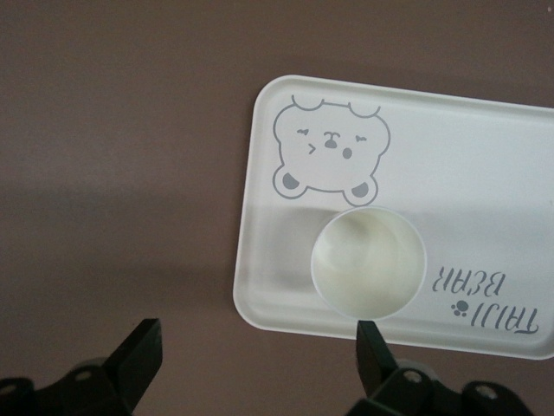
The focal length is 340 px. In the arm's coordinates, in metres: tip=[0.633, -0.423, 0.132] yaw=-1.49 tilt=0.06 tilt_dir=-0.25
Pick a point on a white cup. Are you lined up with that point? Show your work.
White cup: pixel (368, 253)
Spot straight below the gripper: (265, 276)
Gap right in the image ≈ 0.093 m
Gap up in the image ≈ 0.019 m
Image right, in the arm's axes = (cos(yaw), sin(yaw)) = (cos(-1.49), sin(-1.49)) = (0.081, -0.997)
Image up, in the arm's axes = (-sin(yaw), cos(yaw)) = (0.997, 0.081)
Move = gap right * image right + gap up * image up = 0.093 * (0.081, -0.997) + 0.019 * (0.997, 0.081) = (0.026, -0.091) m
Goal = tip + move = (0.633, -0.423) + (0.026, -0.091) = (0.659, -0.514) m
Distance to move = sqrt(0.026^2 + (-0.091)^2) = 0.095 m
Lined up (within 0.02 m)? 0.095 >= 0.02, so no
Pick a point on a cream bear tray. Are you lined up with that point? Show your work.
Cream bear tray: pixel (462, 165)
Spot straight below the gripper: (265, 276)
Gap right in the image ≈ 0.178 m
Gap up in the image ≈ 0.096 m
Image right, in the arm's axes = (cos(yaw), sin(yaw)) = (cos(-1.49), sin(-1.49)) = (0.081, -0.997)
Image up, in the arm's axes = (-sin(yaw), cos(yaw)) = (0.997, 0.081)
Move = gap right * image right + gap up * image up = 0.178 * (0.081, -0.997) + 0.096 * (0.997, 0.081) = (0.110, -0.170) m
Goal = tip + move = (0.633, -0.423) + (0.110, -0.170) = (0.743, -0.593) m
Distance to move = sqrt(0.110^2 + (-0.170)^2) = 0.202 m
Lined up (within 0.02 m)? 0.202 >= 0.02, so no
